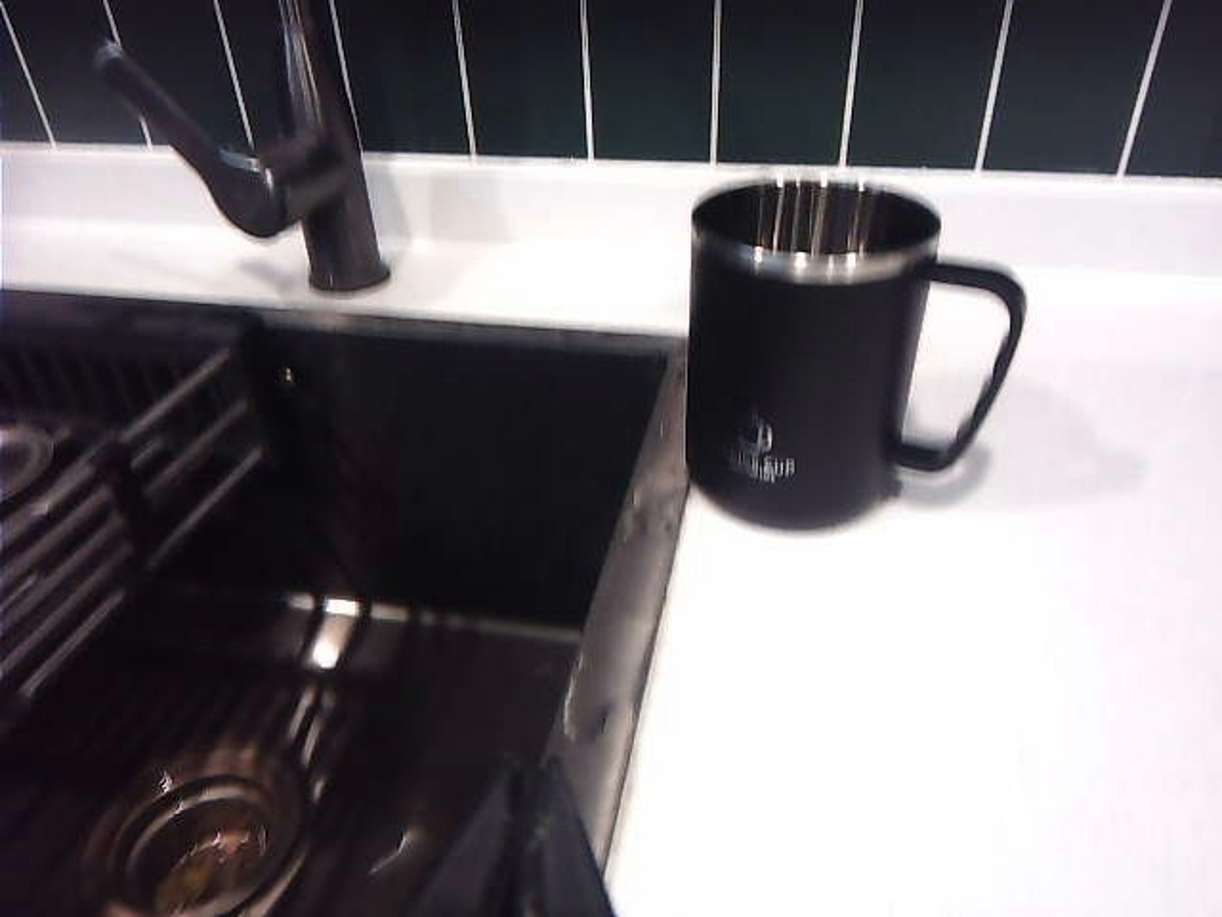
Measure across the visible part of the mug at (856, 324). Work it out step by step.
Physical size ≈ 12.8 cm
Edge pixels: (851, 520), (861, 184)
Size in pixels = sqrt((861 - 851)^2 + (520 - 184)^2) = 336 px
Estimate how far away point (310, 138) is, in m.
0.48
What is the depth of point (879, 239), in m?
0.33
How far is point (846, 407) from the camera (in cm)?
30.2
